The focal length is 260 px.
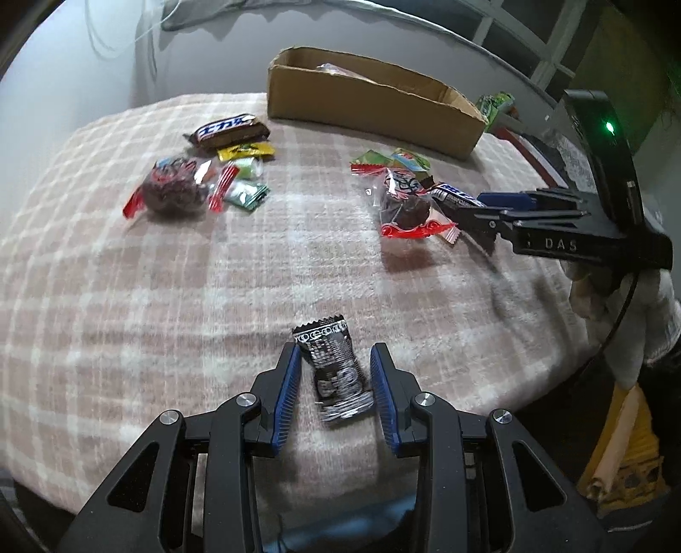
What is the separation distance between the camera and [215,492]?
0.134 feet

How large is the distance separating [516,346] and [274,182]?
0.716 feet

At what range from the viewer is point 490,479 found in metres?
0.048

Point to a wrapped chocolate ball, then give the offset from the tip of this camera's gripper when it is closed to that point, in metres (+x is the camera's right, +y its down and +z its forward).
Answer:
(174, 191), offset (-0.100, -0.092, 0.003)

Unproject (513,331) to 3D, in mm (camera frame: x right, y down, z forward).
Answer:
(130, 35, 159)

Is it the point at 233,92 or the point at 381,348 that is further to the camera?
the point at 233,92

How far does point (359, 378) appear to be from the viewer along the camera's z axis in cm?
11.5

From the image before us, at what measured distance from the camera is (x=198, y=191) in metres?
0.140

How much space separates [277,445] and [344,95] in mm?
282

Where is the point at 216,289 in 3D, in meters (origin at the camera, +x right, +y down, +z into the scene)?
(-0.065, 0.003, 0.133)

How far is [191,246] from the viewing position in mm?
143

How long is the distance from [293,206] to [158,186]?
94 millimetres

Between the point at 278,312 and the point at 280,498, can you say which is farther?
the point at 278,312

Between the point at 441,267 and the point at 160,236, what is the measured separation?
0.630ft

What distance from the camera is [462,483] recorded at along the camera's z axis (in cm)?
4.3

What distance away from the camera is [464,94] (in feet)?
2.198

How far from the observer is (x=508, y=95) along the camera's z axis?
2.026 feet

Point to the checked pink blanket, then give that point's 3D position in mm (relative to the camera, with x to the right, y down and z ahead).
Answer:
(149, 306), at (-103, 13, 119)

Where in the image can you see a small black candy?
(332,374)

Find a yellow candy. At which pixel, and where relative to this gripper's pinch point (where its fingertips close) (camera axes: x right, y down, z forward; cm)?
(244, 151), offset (-7.5, -14.4, 5.8)

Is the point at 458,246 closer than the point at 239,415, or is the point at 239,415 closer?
the point at 239,415
